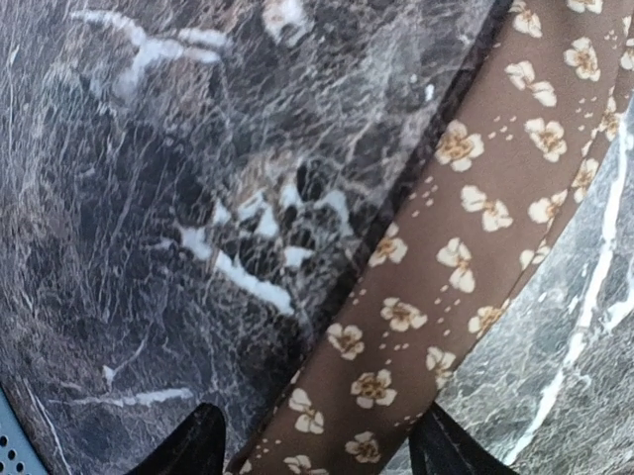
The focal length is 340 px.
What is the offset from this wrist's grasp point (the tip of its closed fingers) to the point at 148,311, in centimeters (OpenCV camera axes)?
(-5.6, -3.0, 1.1)

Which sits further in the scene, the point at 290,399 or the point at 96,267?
the point at 96,267

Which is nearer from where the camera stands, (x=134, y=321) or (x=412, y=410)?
(x=412, y=410)

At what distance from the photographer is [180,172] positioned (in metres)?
0.089

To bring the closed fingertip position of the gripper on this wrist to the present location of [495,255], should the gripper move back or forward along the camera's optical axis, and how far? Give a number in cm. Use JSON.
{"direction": "back", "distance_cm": 2.5}

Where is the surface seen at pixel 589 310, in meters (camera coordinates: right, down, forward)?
(0.083, 0.021, 0.075)

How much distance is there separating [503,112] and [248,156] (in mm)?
62

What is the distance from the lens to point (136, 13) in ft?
0.259

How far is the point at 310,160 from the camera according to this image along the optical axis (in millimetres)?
81

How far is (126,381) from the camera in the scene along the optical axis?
11.6 cm

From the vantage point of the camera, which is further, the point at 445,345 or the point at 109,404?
the point at 109,404

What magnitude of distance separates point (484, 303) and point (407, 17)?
0.070 metres

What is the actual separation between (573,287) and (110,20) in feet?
0.532

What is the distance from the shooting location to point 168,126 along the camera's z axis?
0.086 m

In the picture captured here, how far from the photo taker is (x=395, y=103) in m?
0.074

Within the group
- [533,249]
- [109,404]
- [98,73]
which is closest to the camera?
[533,249]

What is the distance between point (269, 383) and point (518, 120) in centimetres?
10.0

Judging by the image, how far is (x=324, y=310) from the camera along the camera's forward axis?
9.1cm

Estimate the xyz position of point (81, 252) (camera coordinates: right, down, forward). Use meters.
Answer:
(-0.082, 0.005, 0.104)

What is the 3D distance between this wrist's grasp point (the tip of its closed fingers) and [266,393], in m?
0.019

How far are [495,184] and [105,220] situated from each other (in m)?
0.112

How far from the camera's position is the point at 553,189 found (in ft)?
0.201

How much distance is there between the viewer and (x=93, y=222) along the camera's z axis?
0.099m

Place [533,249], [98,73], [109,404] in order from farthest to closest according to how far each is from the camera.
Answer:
[109,404] > [98,73] > [533,249]

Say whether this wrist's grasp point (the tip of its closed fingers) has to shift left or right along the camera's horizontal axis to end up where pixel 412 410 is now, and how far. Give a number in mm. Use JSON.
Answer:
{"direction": "right", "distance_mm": 23}

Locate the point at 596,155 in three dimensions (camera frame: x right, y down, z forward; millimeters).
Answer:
(70, -20, 60)
